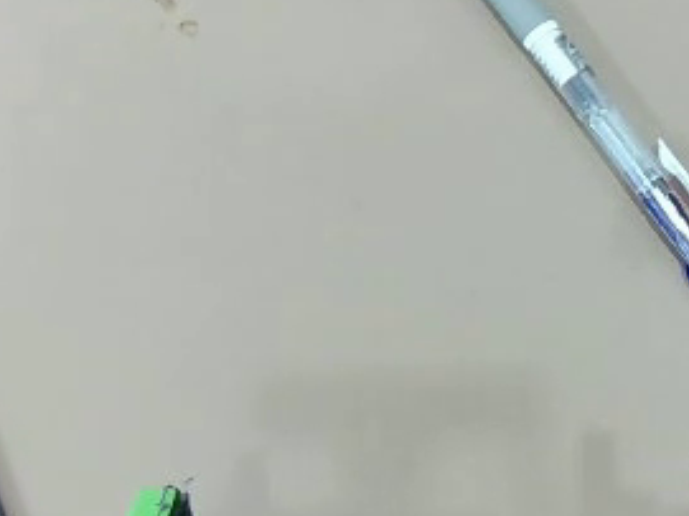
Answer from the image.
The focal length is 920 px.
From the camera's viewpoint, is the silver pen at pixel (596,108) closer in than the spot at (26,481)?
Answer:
Yes.
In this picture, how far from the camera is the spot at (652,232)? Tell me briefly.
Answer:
23.8 cm or so.
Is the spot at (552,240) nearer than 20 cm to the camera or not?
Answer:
No.
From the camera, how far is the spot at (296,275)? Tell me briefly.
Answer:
Close to 25.9 cm.
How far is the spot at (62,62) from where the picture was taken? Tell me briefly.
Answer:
Approximately 28.3 cm.
